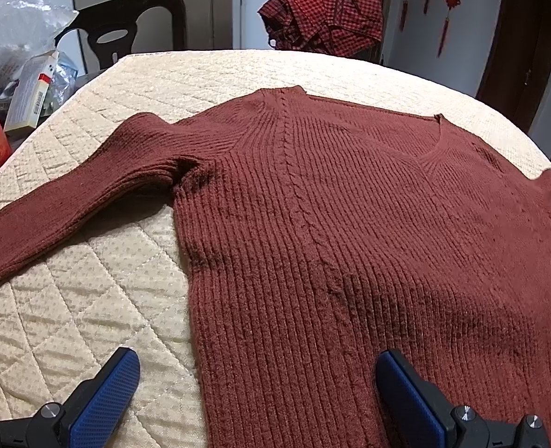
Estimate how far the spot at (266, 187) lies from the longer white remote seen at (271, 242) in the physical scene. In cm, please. The camera can't see the longer white remote from here.
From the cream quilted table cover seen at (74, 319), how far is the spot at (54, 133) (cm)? About 28 cm.
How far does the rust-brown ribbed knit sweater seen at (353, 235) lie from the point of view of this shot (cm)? 16 cm from the camera.
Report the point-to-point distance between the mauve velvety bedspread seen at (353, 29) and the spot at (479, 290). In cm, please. I don't see any mauve velvety bedspread in this image.
